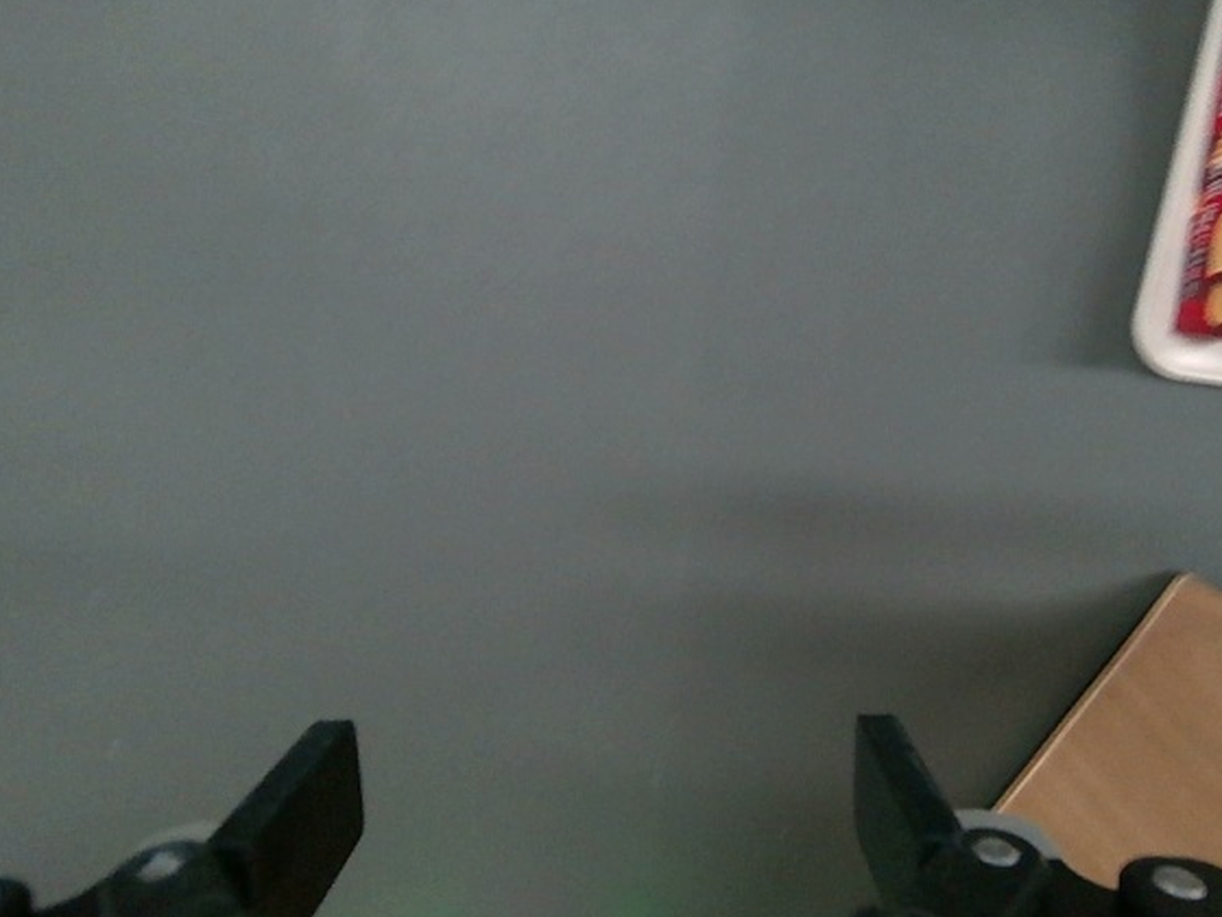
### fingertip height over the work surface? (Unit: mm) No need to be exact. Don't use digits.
Three hundred sixty-two millimetres

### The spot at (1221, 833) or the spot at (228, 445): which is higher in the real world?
The spot at (1221, 833)

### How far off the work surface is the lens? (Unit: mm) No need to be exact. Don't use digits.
Five hundred eight millimetres

